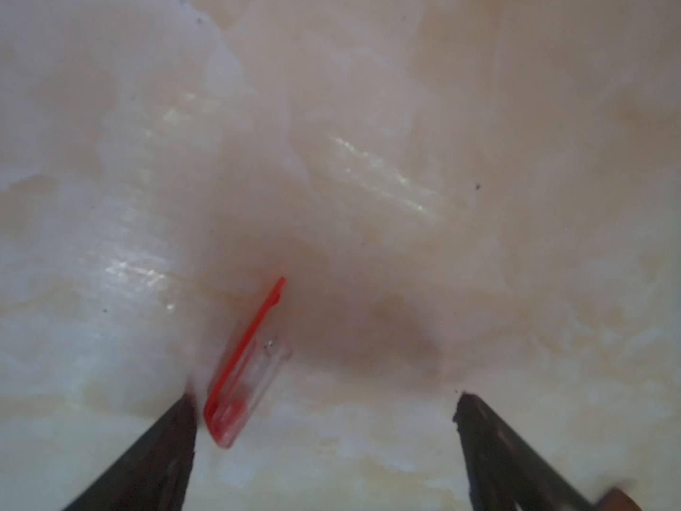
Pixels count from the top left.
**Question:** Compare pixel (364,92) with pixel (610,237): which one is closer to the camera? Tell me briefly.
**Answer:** The nearer one is pixel (364,92).

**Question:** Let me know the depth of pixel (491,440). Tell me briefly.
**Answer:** Somewhere near 8.2 cm.

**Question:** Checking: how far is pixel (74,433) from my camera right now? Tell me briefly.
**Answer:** About 9.5 cm.

